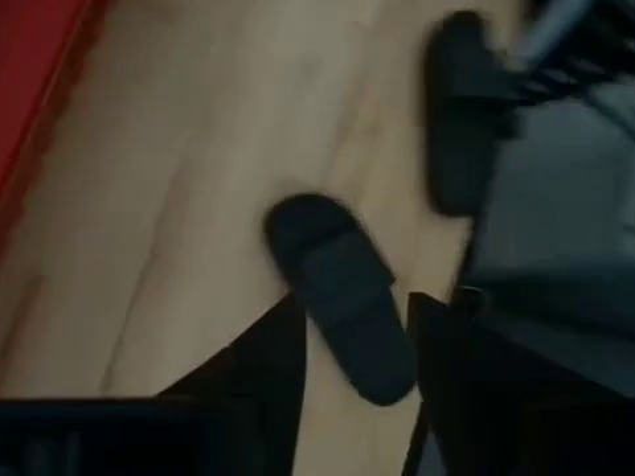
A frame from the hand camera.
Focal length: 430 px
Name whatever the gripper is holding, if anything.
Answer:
Nothing that can be seen
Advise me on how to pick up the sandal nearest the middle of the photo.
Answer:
Grip it gently by the wide strap across the top and lift it straight up.
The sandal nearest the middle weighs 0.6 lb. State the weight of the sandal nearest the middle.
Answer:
0.6 lb
Distance, the black slide near (336, 298) to pixel (257, 390), in centimetres? Digits only.
Answer:
33.9
Is the black slide near (336, 298) nearer the camera than pixel (257, 390), or is it the reverse?
Answer:
pixel (257, 390)
Please determine whether pixel (29, 128) is closer to the camera than pixel (131, 160).
Answer:
yes
Looking at this photo, what's the depth of pixel (359, 319), in centimetres? Digits only.
Answer:
42.9
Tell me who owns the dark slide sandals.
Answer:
Can't tell from the photo
